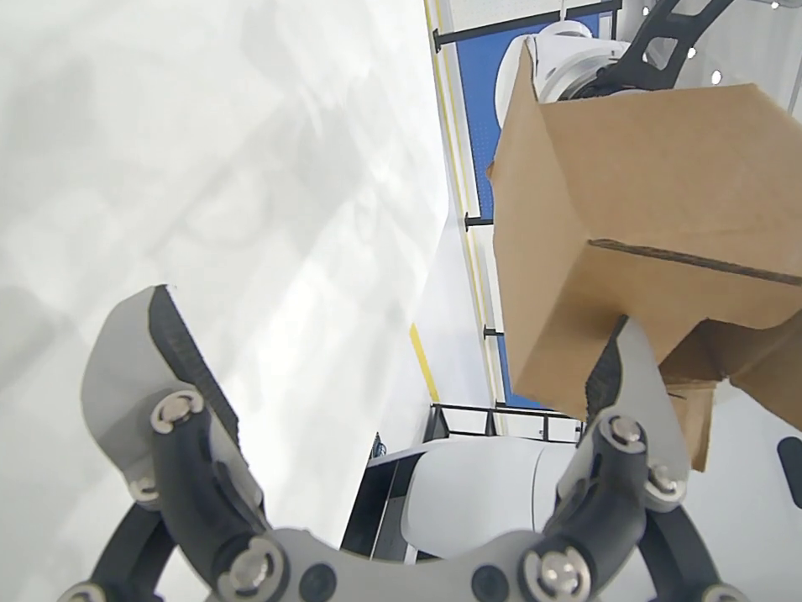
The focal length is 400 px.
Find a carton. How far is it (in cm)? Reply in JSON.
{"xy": [699, 215], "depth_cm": 10.8}
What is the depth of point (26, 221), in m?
0.127
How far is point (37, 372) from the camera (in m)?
0.131
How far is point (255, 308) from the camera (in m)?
0.244
